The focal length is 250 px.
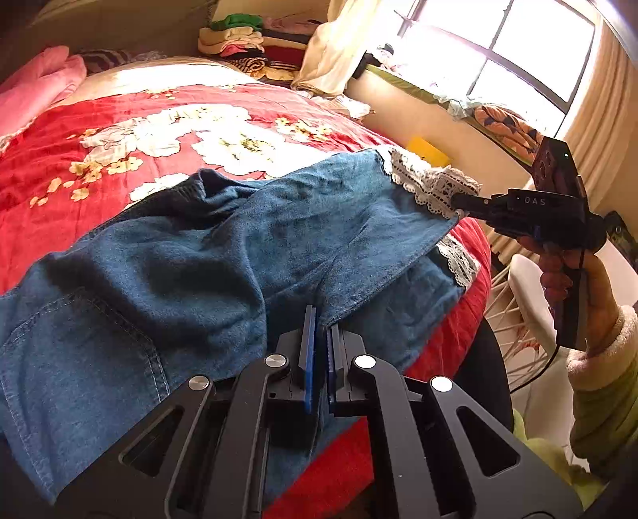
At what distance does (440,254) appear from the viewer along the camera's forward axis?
256mm

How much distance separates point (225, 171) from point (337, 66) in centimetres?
169.9

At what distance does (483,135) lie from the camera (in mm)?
1146

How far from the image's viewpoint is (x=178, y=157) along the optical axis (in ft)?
0.758

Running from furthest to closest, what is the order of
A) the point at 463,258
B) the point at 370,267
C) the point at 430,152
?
the point at 430,152 → the point at 463,258 → the point at 370,267

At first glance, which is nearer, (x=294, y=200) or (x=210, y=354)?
(x=210, y=354)

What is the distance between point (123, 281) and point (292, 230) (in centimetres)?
11.2

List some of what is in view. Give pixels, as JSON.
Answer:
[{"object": "white chair", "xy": [530, 303]}, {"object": "red flowered bedspread", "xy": [60, 191]}]

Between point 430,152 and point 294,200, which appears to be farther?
point 430,152

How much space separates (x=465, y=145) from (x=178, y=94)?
61.32 inches

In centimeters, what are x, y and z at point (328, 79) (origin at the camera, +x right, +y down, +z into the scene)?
(7.3, -122.5, 140.2)

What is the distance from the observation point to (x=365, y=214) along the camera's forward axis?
208mm

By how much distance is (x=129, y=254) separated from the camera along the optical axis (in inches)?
4.15

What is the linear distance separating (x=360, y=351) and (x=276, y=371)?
0.111 ft

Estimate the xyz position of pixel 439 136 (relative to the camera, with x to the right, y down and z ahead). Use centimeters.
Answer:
(81.0, -79.3, 136.2)

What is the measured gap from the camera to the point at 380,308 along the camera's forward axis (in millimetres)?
175

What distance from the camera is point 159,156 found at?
221 mm

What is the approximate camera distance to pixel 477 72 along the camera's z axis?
4.595 feet
